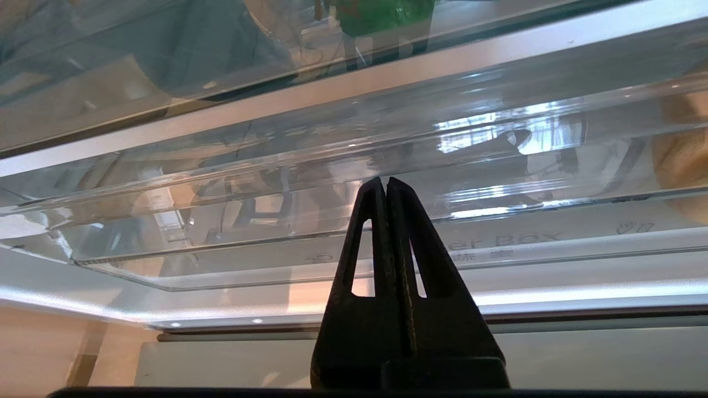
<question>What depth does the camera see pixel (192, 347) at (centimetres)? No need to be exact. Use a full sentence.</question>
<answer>Pixel (192, 347) is at a depth of 31 centimetres.</answer>
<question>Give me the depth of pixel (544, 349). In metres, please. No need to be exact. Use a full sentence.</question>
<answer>The depth of pixel (544, 349) is 0.23 metres.</answer>
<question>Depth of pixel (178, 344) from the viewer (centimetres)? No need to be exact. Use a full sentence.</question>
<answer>Pixel (178, 344) sits 32 centimetres from the camera.</answer>
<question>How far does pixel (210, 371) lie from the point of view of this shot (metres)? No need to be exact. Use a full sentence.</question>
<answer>The depth of pixel (210, 371) is 0.30 metres.</answer>
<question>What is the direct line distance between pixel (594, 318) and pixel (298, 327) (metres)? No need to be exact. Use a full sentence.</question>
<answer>The distance from pixel (594, 318) to pixel (298, 327) is 0.21 metres.</answer>
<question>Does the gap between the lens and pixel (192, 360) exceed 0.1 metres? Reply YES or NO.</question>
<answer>YES</answer>
